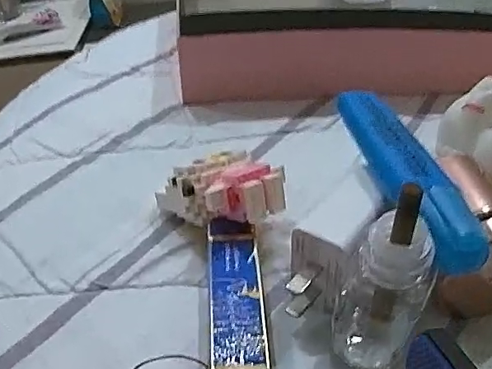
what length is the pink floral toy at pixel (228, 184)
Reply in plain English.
About 5.3 centimetres.
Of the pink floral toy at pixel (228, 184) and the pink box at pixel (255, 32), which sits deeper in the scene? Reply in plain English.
It would be the pink box.
